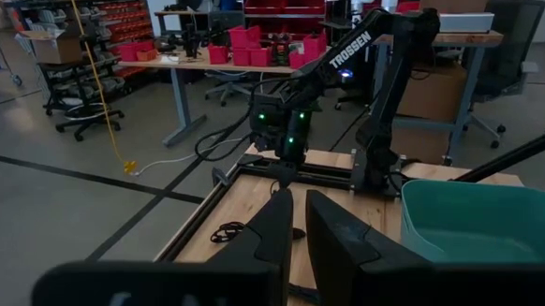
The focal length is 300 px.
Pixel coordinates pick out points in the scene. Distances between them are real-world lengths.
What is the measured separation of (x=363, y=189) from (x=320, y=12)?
409.6 centimetres

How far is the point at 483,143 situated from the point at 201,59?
268.2 cm

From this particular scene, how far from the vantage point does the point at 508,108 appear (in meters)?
3.497

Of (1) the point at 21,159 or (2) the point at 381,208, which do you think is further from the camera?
(1) the point at 21,159

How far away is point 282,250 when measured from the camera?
0.210 ft

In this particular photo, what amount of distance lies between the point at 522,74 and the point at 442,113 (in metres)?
0.959

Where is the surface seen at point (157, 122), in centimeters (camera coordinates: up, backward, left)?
(36.3, -357.8, 135.0)

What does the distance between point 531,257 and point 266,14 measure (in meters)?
4.630

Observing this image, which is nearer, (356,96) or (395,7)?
(395,7)

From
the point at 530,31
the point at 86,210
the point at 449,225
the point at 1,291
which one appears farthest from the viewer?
the point at 530,31

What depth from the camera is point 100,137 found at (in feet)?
10.636

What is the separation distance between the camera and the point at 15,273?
1680mm

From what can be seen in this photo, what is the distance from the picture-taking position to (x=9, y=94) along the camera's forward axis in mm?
4655

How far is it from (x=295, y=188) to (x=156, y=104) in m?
3.759

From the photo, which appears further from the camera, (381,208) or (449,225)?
(381,208)

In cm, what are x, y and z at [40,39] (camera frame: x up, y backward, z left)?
(110.0, -293.6, 225.0)

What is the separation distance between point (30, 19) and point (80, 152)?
5.556ft

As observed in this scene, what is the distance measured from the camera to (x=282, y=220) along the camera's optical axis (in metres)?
0.078

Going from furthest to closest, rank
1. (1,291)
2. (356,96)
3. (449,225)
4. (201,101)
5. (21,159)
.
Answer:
1. (201,101)
2. (356,96)
3. (21,159)
4. (1,291)
5. (449,225)

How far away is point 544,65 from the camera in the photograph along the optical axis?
4.971 m

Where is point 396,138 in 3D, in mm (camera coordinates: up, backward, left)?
(112, -2419, -997)

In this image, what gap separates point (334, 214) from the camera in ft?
0.271

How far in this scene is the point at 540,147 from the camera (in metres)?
0.588
